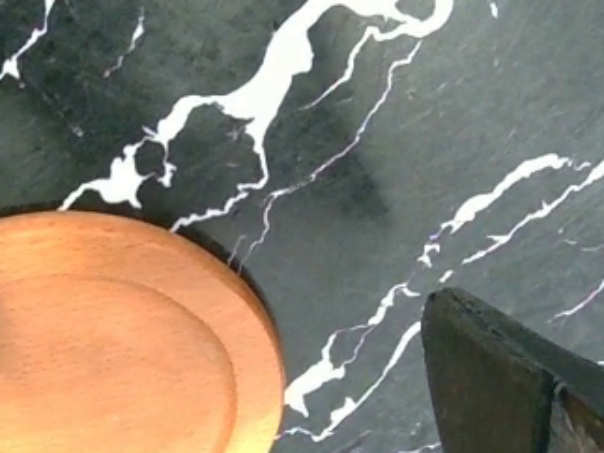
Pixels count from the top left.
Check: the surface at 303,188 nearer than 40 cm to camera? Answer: yes
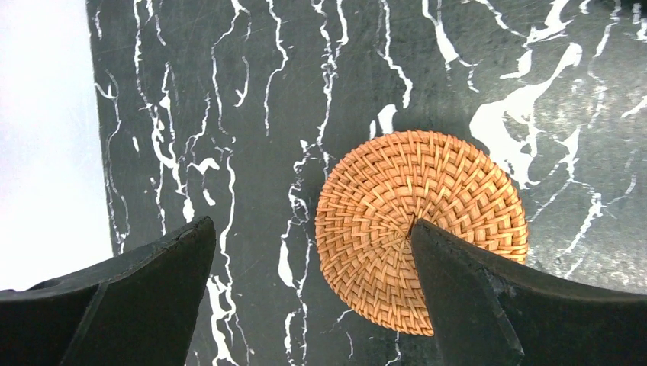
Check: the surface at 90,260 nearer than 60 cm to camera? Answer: yes
